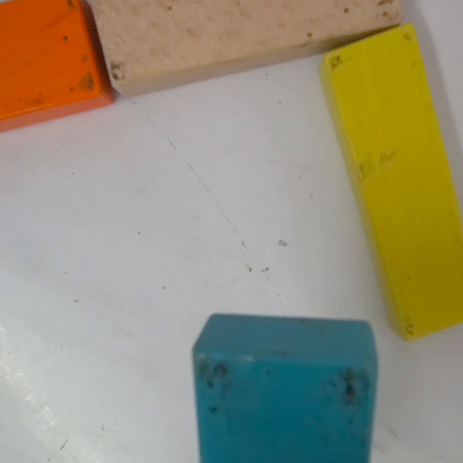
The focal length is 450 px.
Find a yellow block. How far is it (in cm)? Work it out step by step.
Pixel: (371, 74)
Opposite edges: (356, 196), (450, 170)
Size in pixels = √((450 - 356)² + (196 - 170)²) = 98 px
Physical size ≈ 3.0 cm
Depth = focal length × physical size / size in pixels = 450 × 3.0 / 98 = 13.8 cm
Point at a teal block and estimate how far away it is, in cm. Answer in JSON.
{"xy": [286, 375], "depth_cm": 6.6}
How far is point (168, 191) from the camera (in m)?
0.149
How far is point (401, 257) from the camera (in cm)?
14.5
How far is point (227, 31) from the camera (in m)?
0.130
